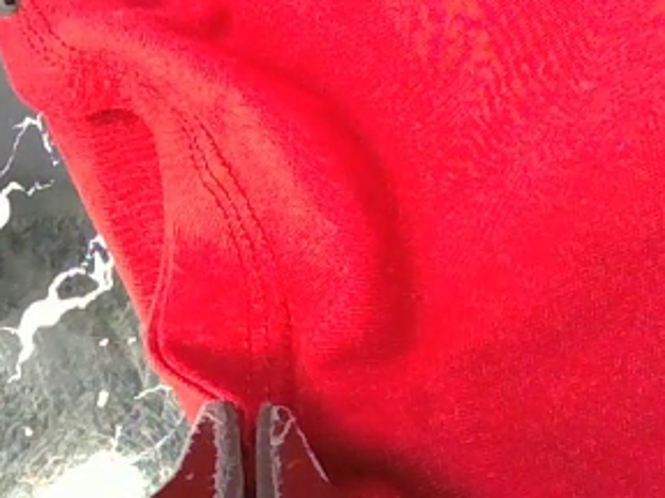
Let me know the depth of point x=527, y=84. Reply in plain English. Relative to the camera, point x=527, y=84 sits at a depth of 16.3 cm.
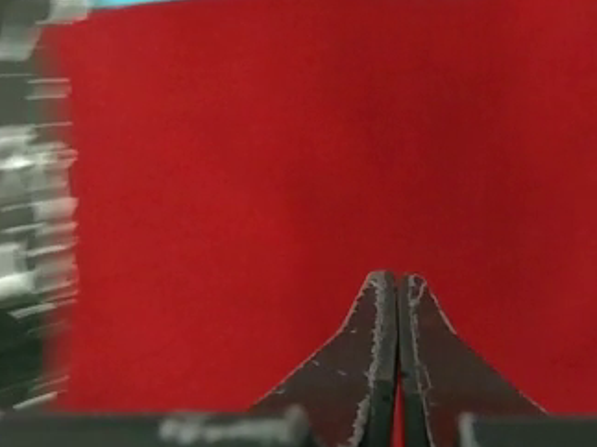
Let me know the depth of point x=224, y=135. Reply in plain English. Relative to the camera, point x=224, y=135 sits at a depth of 31.0 cm.
